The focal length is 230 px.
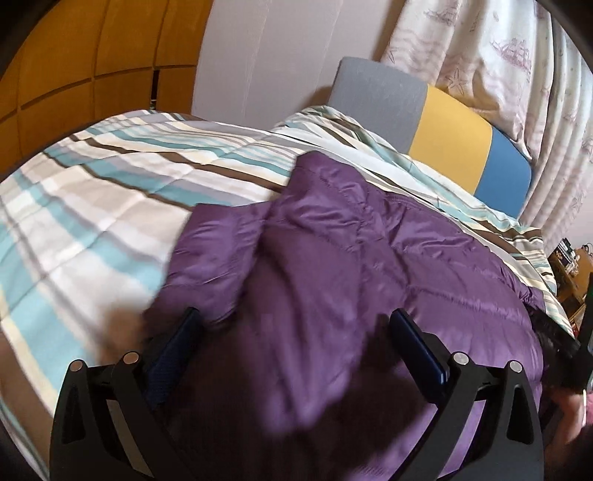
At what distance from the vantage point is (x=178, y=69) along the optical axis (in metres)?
0.91

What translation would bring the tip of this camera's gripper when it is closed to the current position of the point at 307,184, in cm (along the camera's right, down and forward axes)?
(0.9, -8.4, 4.4)

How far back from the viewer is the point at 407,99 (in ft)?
2.33

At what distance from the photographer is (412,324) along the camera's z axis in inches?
3.63

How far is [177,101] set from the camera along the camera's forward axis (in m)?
1.07

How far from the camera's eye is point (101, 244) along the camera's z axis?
0.15 meters

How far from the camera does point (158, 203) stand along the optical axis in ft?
0.68

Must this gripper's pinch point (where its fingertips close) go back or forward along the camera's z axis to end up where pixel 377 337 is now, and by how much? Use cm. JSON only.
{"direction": "back", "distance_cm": 2.1}

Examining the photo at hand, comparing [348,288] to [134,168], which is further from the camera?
[134,168]

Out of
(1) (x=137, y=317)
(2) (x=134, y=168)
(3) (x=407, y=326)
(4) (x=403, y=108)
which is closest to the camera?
(3) (x=407, y=326)

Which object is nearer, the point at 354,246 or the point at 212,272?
the point at 212,272

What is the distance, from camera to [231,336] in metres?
0.10

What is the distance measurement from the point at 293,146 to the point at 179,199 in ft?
0.81

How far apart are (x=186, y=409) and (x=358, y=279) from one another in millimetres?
117

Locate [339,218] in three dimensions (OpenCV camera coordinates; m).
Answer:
(0.031, -0.021, 0.162)

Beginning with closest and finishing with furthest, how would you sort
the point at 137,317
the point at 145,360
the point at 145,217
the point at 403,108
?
1. the point at 145,360
2. the point at 137,317
3. the point at 145,217
4. the point at 403,108

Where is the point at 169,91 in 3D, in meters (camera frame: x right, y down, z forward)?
(-0.752, -0.920, 0.962)

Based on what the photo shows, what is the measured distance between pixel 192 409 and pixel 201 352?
0.03 metres

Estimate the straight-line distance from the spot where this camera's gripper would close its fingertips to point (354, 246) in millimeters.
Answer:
57

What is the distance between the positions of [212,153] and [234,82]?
1205 mm

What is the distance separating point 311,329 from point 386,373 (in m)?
0.04

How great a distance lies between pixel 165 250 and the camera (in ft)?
0.54

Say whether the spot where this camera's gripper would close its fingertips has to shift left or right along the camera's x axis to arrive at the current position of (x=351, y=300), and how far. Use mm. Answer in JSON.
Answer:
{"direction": "right", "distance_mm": 30}

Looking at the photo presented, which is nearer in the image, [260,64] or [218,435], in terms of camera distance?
[218,435]

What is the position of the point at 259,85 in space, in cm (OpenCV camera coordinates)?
(-21.7, -94.7, 107.9)

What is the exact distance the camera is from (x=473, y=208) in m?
0.78

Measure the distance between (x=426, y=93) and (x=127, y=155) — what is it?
1.04 meters
